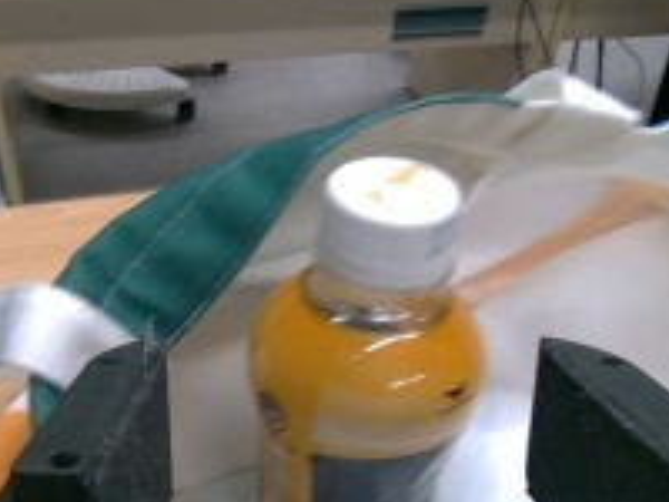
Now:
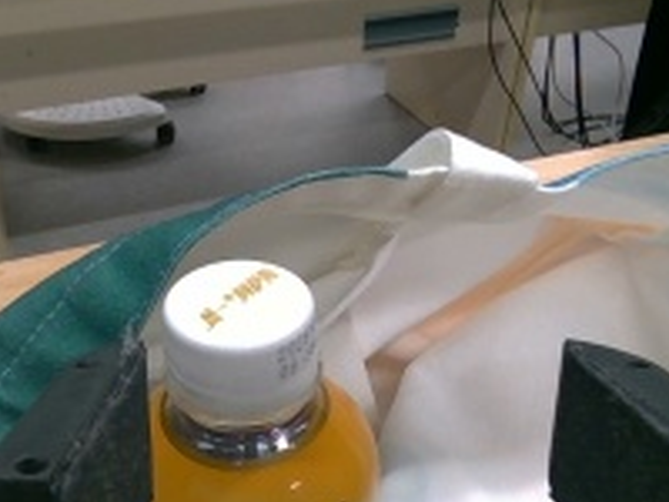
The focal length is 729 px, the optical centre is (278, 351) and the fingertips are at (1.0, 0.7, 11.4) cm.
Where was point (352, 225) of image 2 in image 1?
[451, 159]
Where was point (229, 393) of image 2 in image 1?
[382, 264]
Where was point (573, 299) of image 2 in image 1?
[629, 261]
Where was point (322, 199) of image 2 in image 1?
[438, 124]
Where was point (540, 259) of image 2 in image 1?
[597, 222]
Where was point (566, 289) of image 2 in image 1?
[623, 251]
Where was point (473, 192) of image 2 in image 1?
[576, 128]
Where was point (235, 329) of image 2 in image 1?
[394, 208]
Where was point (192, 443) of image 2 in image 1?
[336, 316]
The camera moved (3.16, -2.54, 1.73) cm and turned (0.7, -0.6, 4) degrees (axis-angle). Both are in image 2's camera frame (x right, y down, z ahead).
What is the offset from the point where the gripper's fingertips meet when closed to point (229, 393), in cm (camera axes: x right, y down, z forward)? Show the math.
In image 1: (382, 264)
Lens distortion: small
Corrected for the turn = (382, 264) rotated by (-0.7, 0.6, -4) degrees = (384, 266)
Shift in x = 384 − 229 = 155 px
Pixels from centre = 384 − 278 = 106 px
Depth = (focal length × move right − pixels from centre × move ahead) ÷ shift = (729 × 3.16 − 106 × 1.73) ÷ 155 = (2303.64 − 183.38) ÷ 155 = 2120.26 ÷ 155 = 13.7 cm
Right of the camera = (x − centre x) × depth ÷ focal length = (229 − 278) × 13.7 ÷ 729 = -0.9 cm
Down from the camera = (y − centre y) × depth ÷ focal length = (393 − 351) × 13.7 ÷ 729 = 0.8 cm
Offset = (right, down, depth) − fingertips = (-0.9, 0.8, 13.7) − (1.0, 0.7, 11.4) = (-1.9, 0.1, 2.3) cm
Between the fingers? no
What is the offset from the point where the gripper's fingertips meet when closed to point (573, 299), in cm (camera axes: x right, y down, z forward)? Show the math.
In image 1: (629, 261)
Lens distortion: small
Corrected for the turn = (629, 261) rotated by (-0.7, 0.6, -4) degrees = (631, 245)
Shift in x = 631 − 573 = 58 px
Pixels from centre = 631 − 278 = 353 px
Depth = (focal length × move right − pixels from centre × move ahead) ÷ shift = (729 × 3.16 − 353 × 1.73) ÷ 58 = (2303.64 − 610.69) ÷ 58 = 1692.95 ÷ 58 = 29.2 cm
Right of the camera = (x − centre x) × depth ÷ focal length = (573 − 278) × 29.2 ÷ 729 = 11.8 cm
Down from the camera = (y − centre y) × depth ÷ focal length = (299 − 351) × 29.2 ÷ 729 = -2.1 cm
Offset = (right, down, depth) − fingertips = (11.8, -2.1, 29.2) − (1.0, 0.7, 11.4) = (10.8, -2.8, 17.8) cm
Between the fingers? no
